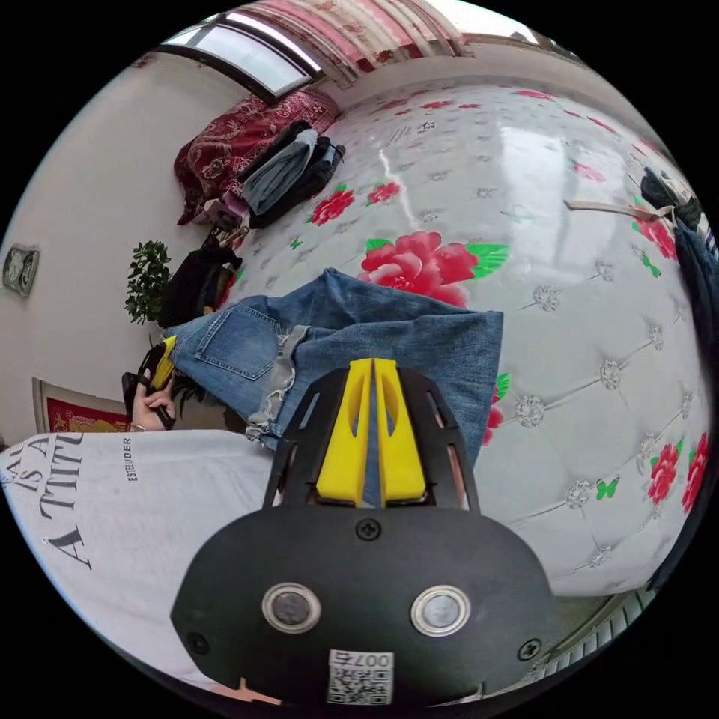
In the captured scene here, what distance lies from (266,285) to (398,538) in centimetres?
63.0

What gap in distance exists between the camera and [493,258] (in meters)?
0.24

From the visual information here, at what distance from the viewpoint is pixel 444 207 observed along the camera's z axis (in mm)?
298

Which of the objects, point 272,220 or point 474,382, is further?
point 272,220

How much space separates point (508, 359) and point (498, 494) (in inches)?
6.12

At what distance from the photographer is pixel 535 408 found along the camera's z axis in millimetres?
183

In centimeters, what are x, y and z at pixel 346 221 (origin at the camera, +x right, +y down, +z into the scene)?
(-3.2, -34.3, 42.5)

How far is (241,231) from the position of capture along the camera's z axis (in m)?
0.81

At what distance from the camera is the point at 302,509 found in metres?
0.05

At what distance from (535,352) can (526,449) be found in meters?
0.11

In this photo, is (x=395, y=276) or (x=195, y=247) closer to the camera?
(x=395, y=276)

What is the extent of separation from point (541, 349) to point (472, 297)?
0.11 metres

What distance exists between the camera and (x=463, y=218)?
0.27 meters

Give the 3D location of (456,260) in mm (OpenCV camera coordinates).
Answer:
(142, -158, 267)

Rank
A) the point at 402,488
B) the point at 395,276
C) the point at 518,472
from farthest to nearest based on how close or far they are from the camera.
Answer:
the point at 395,276
the point at 518,472
the point at 402,488

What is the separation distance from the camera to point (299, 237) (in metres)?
0.52

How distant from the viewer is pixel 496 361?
19.6 cm

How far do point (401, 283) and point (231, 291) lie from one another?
698mm

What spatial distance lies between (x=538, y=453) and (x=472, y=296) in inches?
8.24

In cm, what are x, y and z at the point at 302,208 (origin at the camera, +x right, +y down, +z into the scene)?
(-19.5, -53.4, 57.4)

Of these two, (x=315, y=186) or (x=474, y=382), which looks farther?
(x=315, y=186)

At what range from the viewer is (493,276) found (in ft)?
0.77

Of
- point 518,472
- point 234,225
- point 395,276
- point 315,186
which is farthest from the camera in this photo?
point 234,225
